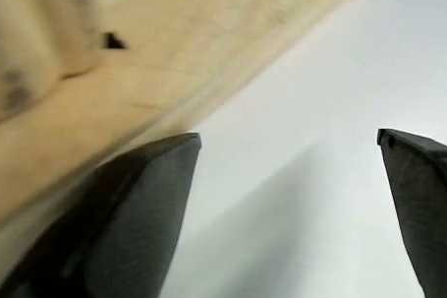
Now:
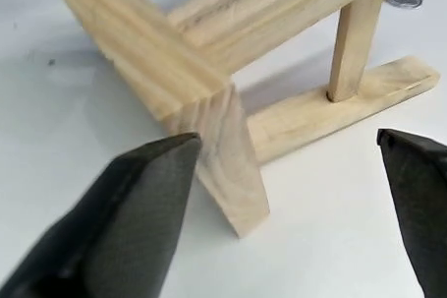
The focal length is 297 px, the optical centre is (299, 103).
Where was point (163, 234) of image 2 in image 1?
on the gripper
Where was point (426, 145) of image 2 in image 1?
on the gripper
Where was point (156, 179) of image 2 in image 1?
on the gripper
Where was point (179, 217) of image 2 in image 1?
on the gripper
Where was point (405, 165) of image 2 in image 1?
on the gripper
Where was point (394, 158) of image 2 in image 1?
on the gripper
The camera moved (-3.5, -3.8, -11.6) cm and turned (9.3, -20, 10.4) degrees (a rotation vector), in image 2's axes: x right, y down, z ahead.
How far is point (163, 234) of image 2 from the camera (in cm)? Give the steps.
In image 1: it moves with the camera, so can't triangulate
Depth by eye: about 7.5 cm
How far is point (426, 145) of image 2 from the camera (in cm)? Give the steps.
In image 1: it moves with the camera, so can't triangulate
Depth by eye: about 7.9 cm
